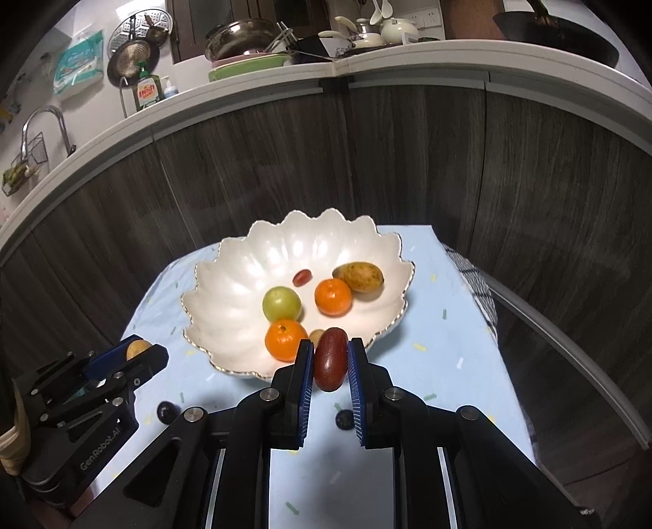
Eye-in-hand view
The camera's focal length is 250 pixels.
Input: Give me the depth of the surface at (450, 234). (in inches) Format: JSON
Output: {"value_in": 17.2}
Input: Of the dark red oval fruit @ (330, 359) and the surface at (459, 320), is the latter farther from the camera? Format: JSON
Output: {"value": true}
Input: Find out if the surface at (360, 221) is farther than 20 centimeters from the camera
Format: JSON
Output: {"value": true}
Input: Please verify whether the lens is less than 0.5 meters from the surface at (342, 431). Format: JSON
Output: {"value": true}
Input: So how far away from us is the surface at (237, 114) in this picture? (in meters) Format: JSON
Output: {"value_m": 0.426}
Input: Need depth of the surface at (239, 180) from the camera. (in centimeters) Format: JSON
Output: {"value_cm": 51.5}
